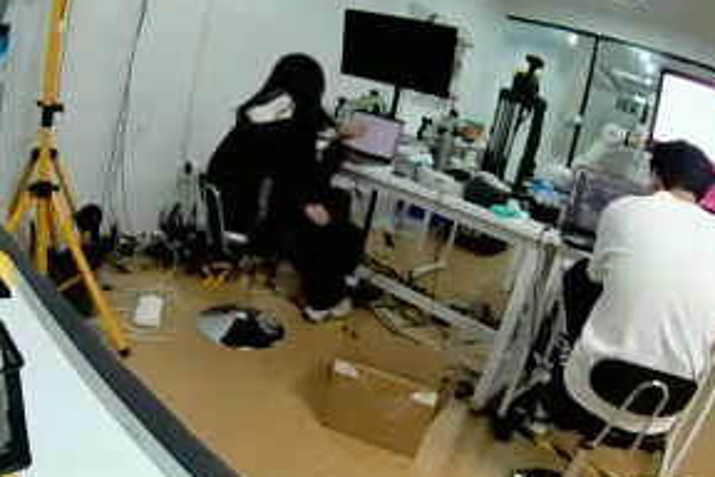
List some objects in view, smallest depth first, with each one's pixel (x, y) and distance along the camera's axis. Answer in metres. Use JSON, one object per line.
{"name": "brown cardboard box", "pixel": [383, 388], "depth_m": 1.584}
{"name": "laptop", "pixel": [592, 192], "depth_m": 1.771}
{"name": "laptop", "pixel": [376, 137], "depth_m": 2.285}
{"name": "black monitor", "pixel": [415, 55], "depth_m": 2.366}

